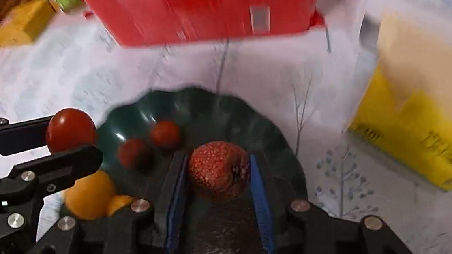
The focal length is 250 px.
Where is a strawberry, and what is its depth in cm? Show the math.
Location: (218, 170)
Edges: (212, 192), (225, 141)
Apparent span = sqrt((225 - 212)^2 + (192 - 141)^2) = 53 px
Real span: about 2.6 cm
Depth = focal length * real span / apparent span = 250 * 2.6 / 53 = 12.3 cm
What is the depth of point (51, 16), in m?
0.45
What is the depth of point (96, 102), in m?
0.30
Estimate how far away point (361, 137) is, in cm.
20.3
